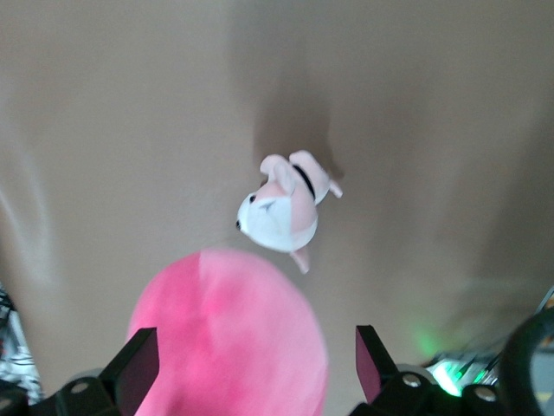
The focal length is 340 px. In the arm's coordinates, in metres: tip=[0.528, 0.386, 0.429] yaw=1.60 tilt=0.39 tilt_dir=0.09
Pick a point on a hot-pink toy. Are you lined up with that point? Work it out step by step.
Hot-pink toy: pixel (241, 344)
Going straight down, the gripper lands at: (262, 117)
Offset right in the image ≈ -0.010 m
Offset up in the image ≈ -0.029 m
Image right, in the arm's axes = (cos(yaw), sin(yaw)) = (cos(1.60), sin(1.60)) = (-0.029, 1.000)
Image up, in the arm's axes = (-sin(yaw), cos(yaw)) = (-1.000, -0.029)
Move = offset right × image right + offset up × image up = -0.010 × (-0.029, 1.000) + (-0.029) × (-1.000, -0.029) = (0.029, -0.009) m
Goal = tip + move = (0.528, 0.386) + (0.029, -0.009) = (0.557, 0.377) m
Length of the move = √(0.029² + (-0.009)²) = 0.030 m
Lined up (within 0.02 m)? 0.030 ≥ 0.02, so no
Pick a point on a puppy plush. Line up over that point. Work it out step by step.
Puppy plush: pixel (278, 216)
Going straight down, the gripper lands at: (262, 117)
Offset right in the image ≈ 0.019 m
Offset up in the image ≈ -0.093 m
Image right, in the arm's axes = (cos(yaw), sin(yaw)) = (cos(1.60), sin(1.60)) = (-0.029, 1.000)
Image up, in the arm's axes = (-sin(yaw), cos(yaw)) = (-1.000, -0.029)
Move = offset right × image right + offset up × image up = 0.019 × (-0.029, 1.000) + (-0.093) × (-1.000, -0.029) = (0.092, 0.022) m
Goal = tip + move = (0.528, 0.386) + (0.092, 0.022) = (0.620, 0.408) m
Length of the move = √(0.092² + 0.022²) = 0.095 m
Lined up before moving (within 0.02 m)? 0.095 ≥ 0.02, so no
